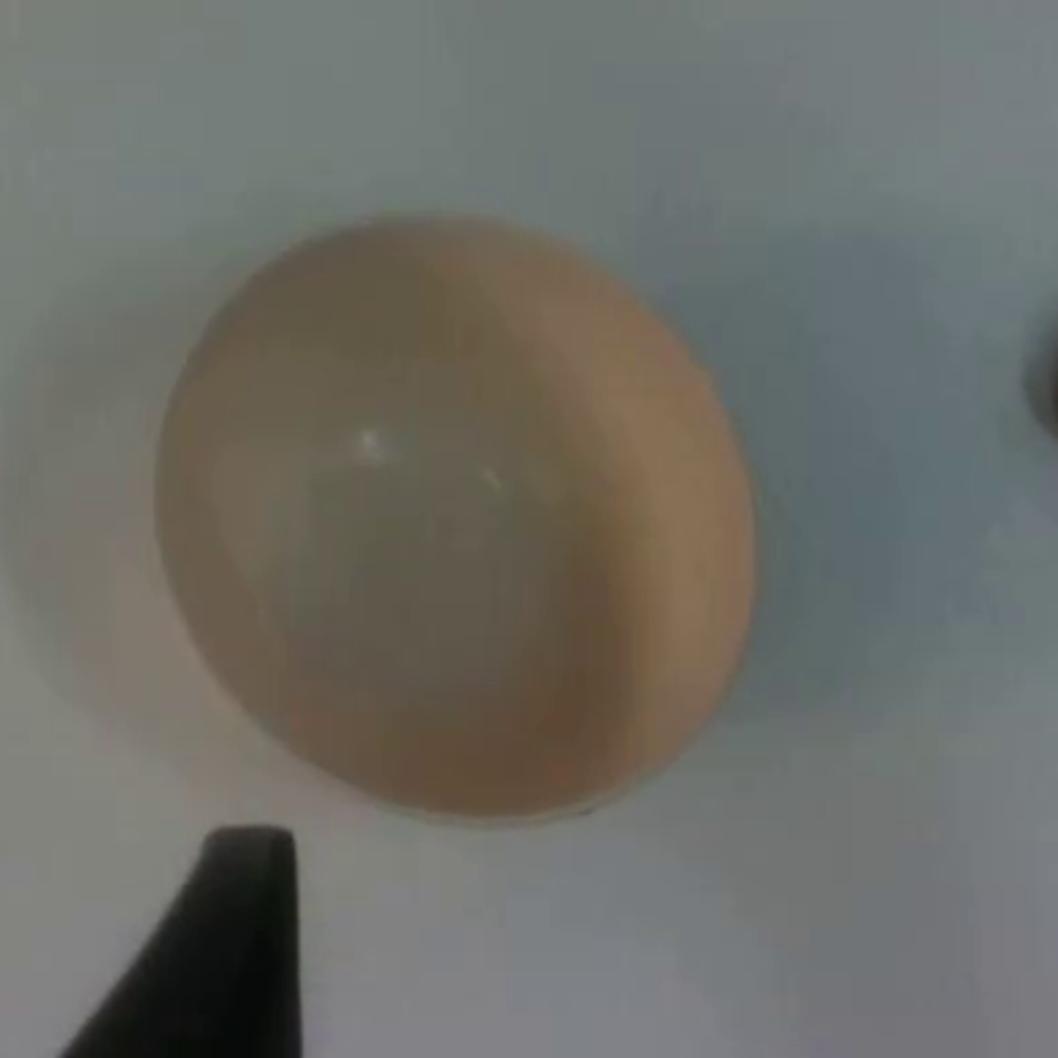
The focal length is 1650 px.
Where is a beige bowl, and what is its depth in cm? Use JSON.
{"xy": [455, 512], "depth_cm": 44.9}
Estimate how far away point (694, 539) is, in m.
0.41
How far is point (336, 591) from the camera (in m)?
0.43
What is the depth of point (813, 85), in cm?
54.2
